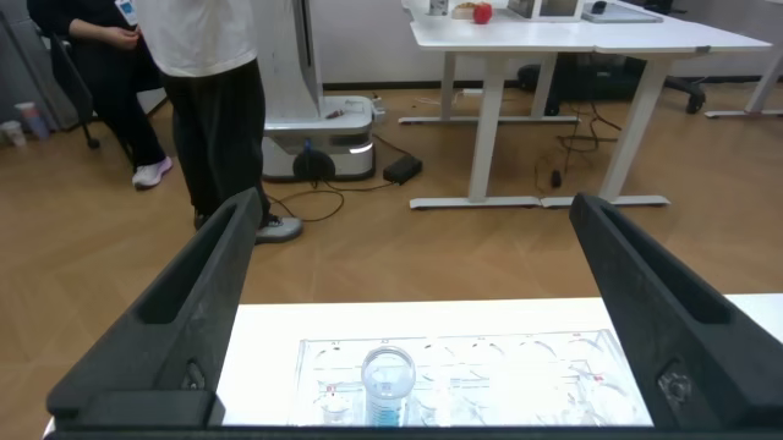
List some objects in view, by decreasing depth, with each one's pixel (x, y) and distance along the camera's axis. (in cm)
black office chair: [576, 77]; 273.9 cm
white desk: [755, 108]; 254.2 cm
black power adapter: [408, 166]; 197.9 cm
white sneaker: [149, 176]; 193.8 cm
white robot base: [344, 133]; 184.2 cm
black office chair: [66, 75]; 168.6 cm
gray shoe: [278, 230]; 155.1 cm
white desk: [508, 36]; 139.8 cm
clear plastic tray: [582, 378]; 34.3 cm
white desk: [257, 383]; 34.1 cm

